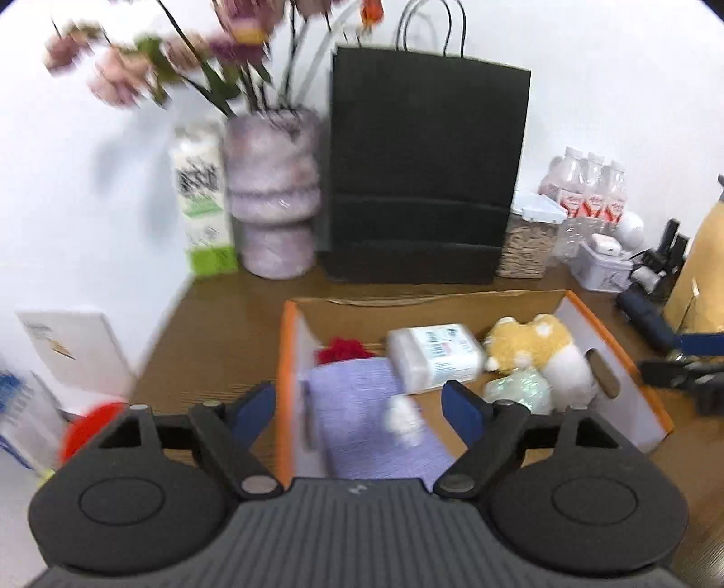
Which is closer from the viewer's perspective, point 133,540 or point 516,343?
point 133,540

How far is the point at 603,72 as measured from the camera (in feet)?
1.233

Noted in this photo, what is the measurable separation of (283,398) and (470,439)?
0.501 ft

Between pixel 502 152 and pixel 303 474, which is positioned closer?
pixel 303 474

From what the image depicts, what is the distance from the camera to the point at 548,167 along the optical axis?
0.499 m

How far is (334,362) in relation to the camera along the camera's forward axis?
0.307 meters

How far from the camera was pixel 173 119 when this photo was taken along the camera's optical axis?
43.5 cm

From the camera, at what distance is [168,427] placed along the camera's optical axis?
0.269 ft

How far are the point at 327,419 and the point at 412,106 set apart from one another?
14.22 inches

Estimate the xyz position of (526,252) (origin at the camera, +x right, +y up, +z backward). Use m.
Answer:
(0.265, 0.081, -0.488)

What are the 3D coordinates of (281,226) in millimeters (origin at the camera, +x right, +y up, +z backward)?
(-108, 105, -446)

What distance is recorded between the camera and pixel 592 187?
48.5 cm

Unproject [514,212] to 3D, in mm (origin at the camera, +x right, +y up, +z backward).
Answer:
(225, 131, -443)

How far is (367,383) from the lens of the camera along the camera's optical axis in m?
0.298

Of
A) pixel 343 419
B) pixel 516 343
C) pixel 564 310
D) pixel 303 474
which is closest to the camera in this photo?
pixel 303 474

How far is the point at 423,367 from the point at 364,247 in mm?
219

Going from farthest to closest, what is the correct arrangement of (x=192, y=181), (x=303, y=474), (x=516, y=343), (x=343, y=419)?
(x=192, y=181), (x=516, y=343), (x=343, y=419), (x=303, y=474)

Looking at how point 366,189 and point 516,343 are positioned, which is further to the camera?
point 366,189

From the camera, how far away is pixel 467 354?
12.38 inches

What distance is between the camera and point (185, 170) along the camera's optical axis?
15.61 inches

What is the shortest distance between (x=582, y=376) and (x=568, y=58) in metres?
0.514

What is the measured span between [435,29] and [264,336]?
501 mm

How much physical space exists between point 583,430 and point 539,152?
1.841 ft
